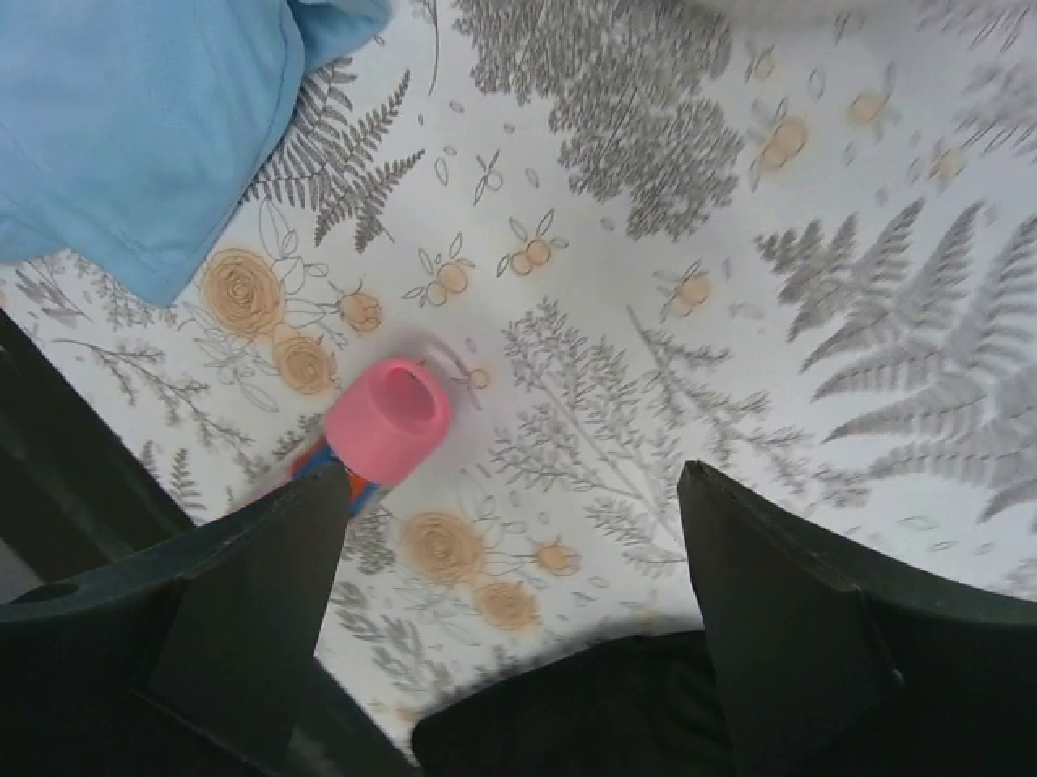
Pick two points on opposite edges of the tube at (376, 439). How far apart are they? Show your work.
Physical span ≈ 4.1 cm
Edge pixels: (337, 399), (411, 474)
Span in the image = √((411 - 337)² + (474 - 399)²) = 105 px
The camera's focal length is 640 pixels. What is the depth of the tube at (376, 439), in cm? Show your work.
Depth = focal length · physical span / span in the image = 640 · 4.1 / 105 = 25.0 cm
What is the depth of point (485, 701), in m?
0.315
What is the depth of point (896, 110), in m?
0.206
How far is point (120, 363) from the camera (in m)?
0.308
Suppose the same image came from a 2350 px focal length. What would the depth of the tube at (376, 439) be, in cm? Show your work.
Depth = focal length · physical span / span in the image = 2350 · 4.1 / 105 = 91.8 cm
